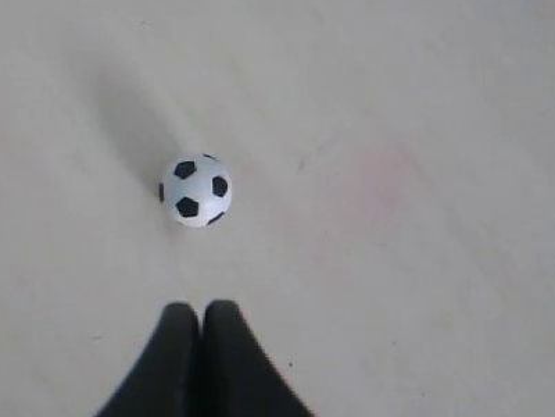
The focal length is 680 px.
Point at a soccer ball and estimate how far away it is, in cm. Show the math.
Pixel: (196, 186)
Edges: (195, 154), (195, 227)
Apparent span = 227 - 154 = 73 px
Actual span ~ 3.4 cm
Depth = focal length * actual span / apparent span = 680 * 3.4 / 73 = 31.7 cm
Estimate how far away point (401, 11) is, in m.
0.440
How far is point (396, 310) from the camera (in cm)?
35.6
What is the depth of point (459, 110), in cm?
42.3
